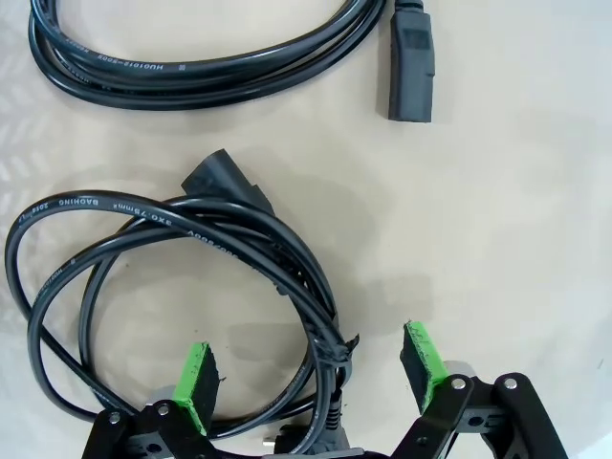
The distance from the camera to the block plug at (411,57) is 11 centimetres.
Between the surface at (518,256) and the surface at (165,251), the one closer to the camera is the surface at (165,251).
Behind the surface at (120,167), at a greater camera distance, sits the surface at (386,366), by 5 centimetres.
The distance from the camera to the surface at (382,27) is 13 centimetres.
